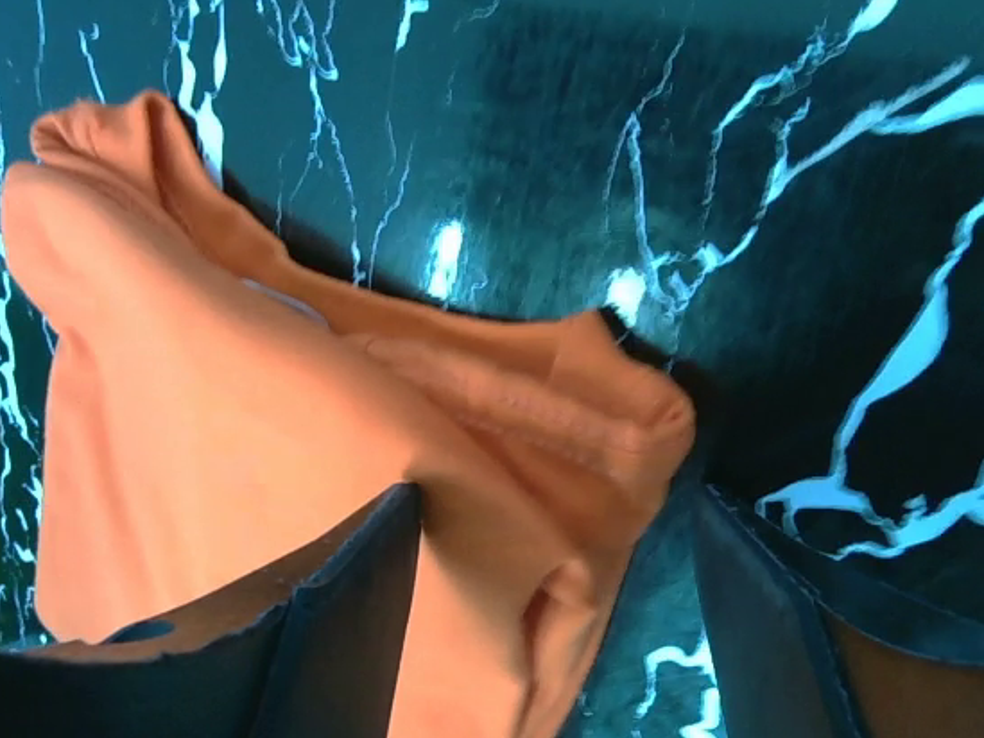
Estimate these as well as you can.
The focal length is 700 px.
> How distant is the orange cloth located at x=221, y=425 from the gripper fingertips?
3.4 inches in a straight line.
